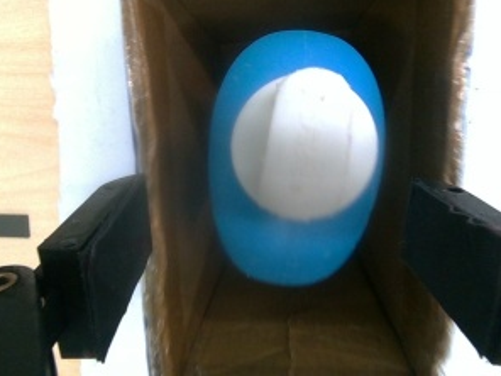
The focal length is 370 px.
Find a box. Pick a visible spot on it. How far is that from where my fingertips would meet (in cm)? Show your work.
Where the fingertips would meet: pixel (270, 197), depth ≈ 11.4 cm
Box: pixel (339, 5), depth ≈ 18.6 cm
Forward = object depth - fingertip depth = 18.6 - 11.4 = 7.2 cm
Right of the fingertips ≈ 4.1 cm
Down from the fingertips ≈ -9.2 cm
Total distance = √(forward² + right² + down²) = √(7.2² + 4.1² + (-9.2)²) = 12.4 cm
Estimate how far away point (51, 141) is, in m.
0.32
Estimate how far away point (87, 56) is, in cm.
29.2
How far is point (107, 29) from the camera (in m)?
0.29
